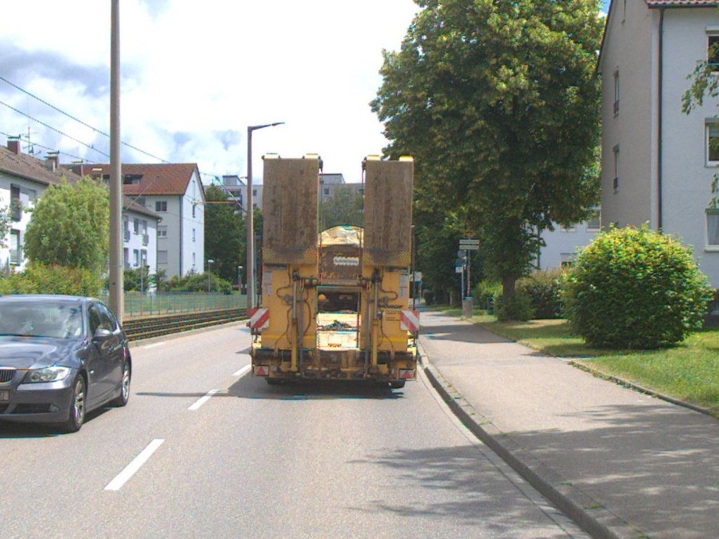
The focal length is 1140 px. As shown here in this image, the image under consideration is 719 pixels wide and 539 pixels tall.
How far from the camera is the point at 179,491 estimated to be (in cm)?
859

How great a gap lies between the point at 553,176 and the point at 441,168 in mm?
4427

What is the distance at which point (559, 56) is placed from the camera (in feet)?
140

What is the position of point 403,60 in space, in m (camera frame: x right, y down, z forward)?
(1.80, -8.10, 46.74)

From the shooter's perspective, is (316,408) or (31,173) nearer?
(316,408)

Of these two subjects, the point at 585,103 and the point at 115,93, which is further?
the point at 585,103

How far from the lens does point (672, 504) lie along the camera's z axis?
788 cm

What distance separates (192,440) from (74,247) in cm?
5937

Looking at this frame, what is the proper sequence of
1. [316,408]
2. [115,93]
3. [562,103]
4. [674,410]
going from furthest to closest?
[562,103] → [115,93] → [316,408] → [674,410]

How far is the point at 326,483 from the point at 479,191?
35.2 metres

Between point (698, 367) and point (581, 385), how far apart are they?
192 cm

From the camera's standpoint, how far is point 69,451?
34.5 ft

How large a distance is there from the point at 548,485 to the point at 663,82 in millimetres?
27615

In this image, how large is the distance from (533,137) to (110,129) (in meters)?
18.8

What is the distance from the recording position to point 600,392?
51.5ft

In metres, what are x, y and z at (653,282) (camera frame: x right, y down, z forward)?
(6.45, 0.28, 25.29)

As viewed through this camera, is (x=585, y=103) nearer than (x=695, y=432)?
No

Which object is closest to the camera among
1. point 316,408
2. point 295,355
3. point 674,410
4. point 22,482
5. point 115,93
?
point 22,482

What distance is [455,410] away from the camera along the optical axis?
49.8ft

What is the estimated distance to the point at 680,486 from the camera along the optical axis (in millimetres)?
8536

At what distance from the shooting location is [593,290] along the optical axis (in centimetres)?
2569

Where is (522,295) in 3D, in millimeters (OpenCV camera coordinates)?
(6585, 991, 46262)

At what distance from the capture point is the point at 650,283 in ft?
83.0
